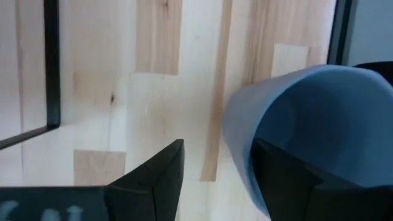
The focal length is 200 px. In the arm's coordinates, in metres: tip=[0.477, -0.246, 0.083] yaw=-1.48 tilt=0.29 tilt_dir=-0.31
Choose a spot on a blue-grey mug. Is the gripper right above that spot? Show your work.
Blue-grey mug: at (295, 123)
Going straight down, the gripper lands at: (199, 126)
Gap right in the image ≈ 0.088 m
Gap up in the image ≈ 0.002 m
Image right, in the arm's axes = (cos(yaw), sin(yaw)) = (cos(-1.48), sin(-1.48)) = (0.091, -0.996)
Image up, in the arm's axes = (-sin(yaw), cos(yaw)) = (0.996, 0.091)
Move = gap right · image right + gap up · image up = 0.088 · (0.091, -0.996) + 0.002 · (0.996, 0.091) = (0.010, -0.087) m
New position = tip + move = (0.477, -0.246) + (0.010, -0.087) = (0.487, -0.333) m
Length of the move = √(0.010² + (-0.087)²) = 0.088 m
Lined up (within 0.02 m)? 0.088 ≥ 0.02, so no
